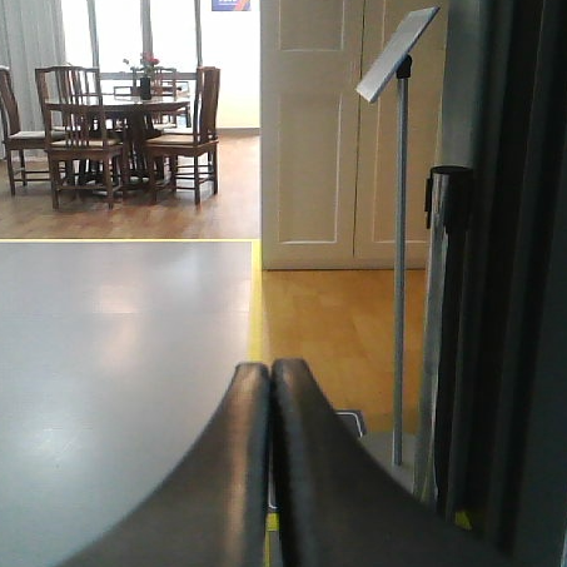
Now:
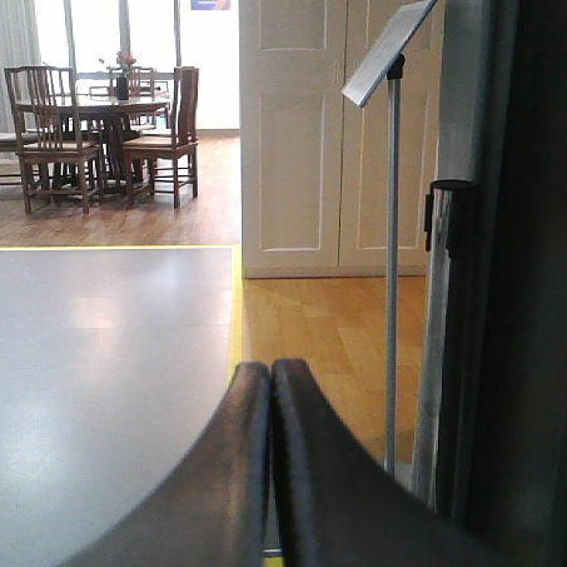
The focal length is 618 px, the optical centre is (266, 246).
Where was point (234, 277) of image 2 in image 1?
[253, 268]
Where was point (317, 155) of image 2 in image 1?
[333, 152]
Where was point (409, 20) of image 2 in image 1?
[416, 25]
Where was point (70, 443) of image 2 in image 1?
[101, 416]
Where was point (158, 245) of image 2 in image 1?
[180, 239]
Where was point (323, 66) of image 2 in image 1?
[340, 67]
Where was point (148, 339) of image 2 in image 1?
[171, 325]
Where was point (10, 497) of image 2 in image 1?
[47, 461]
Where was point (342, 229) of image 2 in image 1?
[357, 223]
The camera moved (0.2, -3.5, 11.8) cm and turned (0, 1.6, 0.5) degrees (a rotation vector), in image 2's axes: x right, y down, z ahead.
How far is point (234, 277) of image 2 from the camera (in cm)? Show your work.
Match in image 1: (253, 268)
Lens distortion: small
Corrected for the turn = (253, 268) rotated by (0, -1.6, -0.5) degrees = (236, 268)
Parallax in y = 268 - 277 = -9 px, too small to triangulate
Depth ≈ 280.2 cm
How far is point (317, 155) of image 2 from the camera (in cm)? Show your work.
Match in image 1: (333, 152)
Lens distortion: small
Corrected for the turn = (333, 152) rotated by (0, -1.6, -0.5) degrees = (315, 152)
Parallax in y = 152 - 155 = -3 px, too small to triangulate
Depth ≈ 264.1 cm
